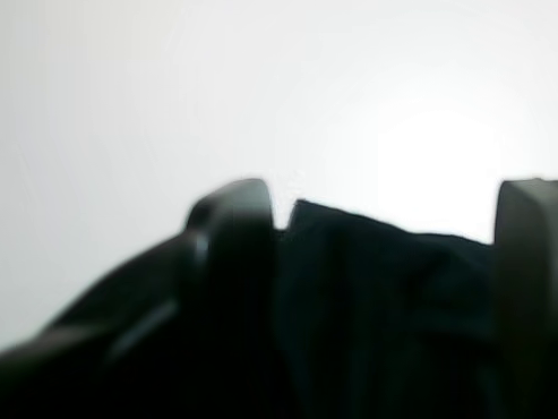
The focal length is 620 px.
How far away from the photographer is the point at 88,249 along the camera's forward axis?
0.20 m

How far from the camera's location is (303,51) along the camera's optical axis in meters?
0.22

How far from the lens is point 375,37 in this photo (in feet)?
0.71

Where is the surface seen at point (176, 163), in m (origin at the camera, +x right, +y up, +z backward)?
(-0.031, 0.014, -0.208)

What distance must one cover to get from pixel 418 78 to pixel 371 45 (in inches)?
0.81

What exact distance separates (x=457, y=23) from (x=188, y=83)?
0.10 metres

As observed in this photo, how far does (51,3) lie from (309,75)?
0.10 meters

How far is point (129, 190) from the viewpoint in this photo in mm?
207

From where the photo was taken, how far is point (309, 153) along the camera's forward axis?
0.20 m

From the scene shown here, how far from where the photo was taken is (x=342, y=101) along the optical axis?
0.682 feet

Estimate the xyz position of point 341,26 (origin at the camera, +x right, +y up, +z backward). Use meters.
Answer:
(0.023, 0.063, -0.219)

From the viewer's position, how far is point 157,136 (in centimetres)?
21.3

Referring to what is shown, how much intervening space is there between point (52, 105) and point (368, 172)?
0.351 feet

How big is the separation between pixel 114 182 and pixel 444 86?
111 mm

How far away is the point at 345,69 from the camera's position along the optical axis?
0.21 meters

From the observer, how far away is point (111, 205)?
205 millimetres

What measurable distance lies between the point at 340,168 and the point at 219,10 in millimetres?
75

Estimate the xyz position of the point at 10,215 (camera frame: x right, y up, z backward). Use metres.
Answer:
(-0.081, -0.003, -0.209)
